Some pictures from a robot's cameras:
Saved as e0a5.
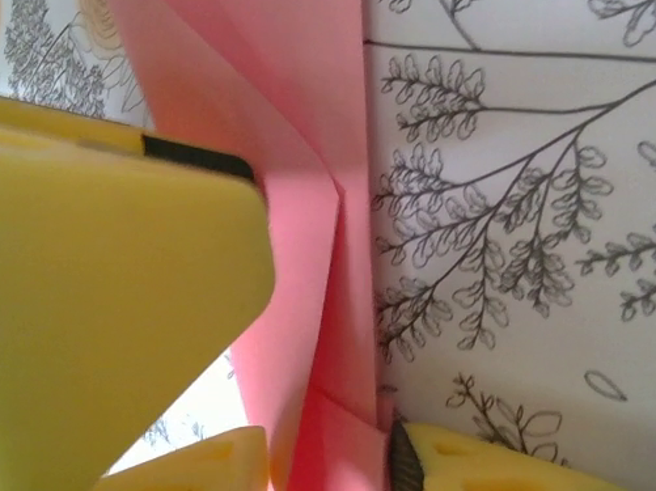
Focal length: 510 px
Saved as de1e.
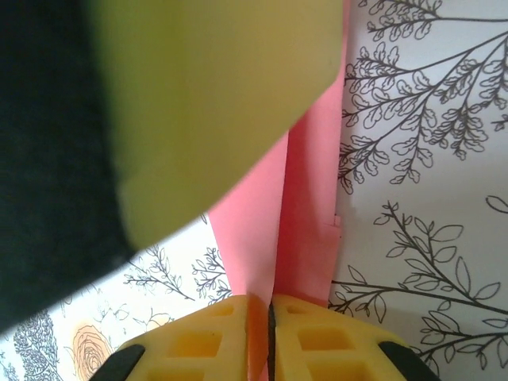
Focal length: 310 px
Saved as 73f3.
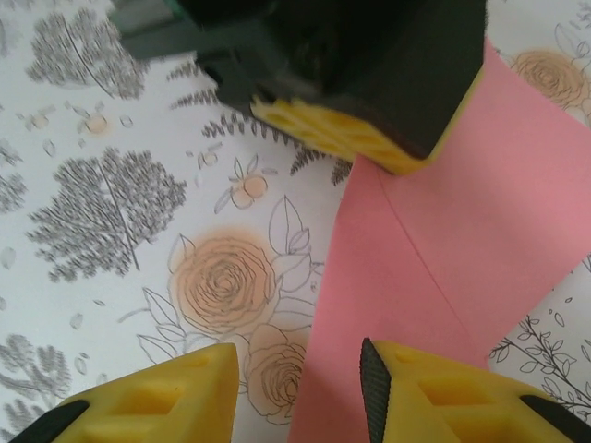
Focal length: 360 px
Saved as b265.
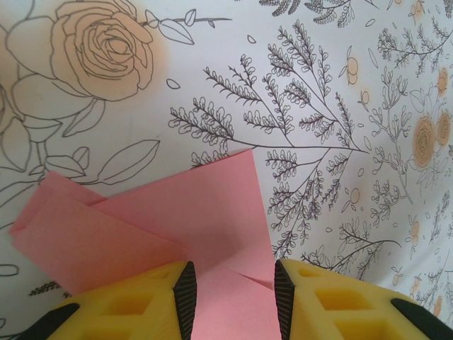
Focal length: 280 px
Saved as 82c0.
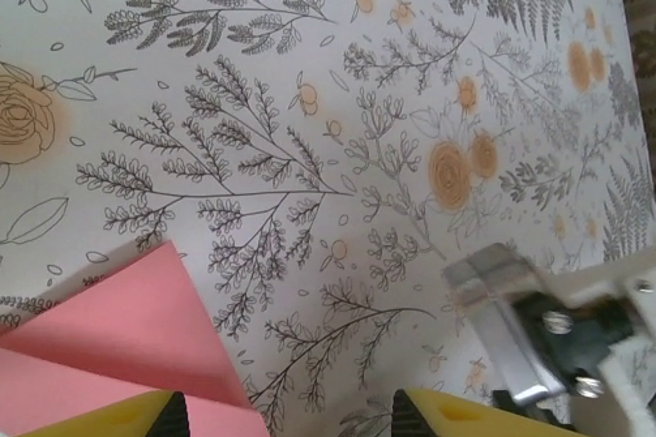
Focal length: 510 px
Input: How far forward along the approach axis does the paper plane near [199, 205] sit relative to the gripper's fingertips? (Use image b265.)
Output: 0.011 meters
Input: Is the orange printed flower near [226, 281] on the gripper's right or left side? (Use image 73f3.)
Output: left
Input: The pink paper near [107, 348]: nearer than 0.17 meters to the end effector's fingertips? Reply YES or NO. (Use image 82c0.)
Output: YES
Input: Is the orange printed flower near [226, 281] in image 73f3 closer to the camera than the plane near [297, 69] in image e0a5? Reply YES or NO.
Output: NO
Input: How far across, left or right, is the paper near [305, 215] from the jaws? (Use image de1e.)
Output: 0.013 meters right
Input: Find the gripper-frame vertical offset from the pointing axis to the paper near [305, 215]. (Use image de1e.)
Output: 0.029 meters up
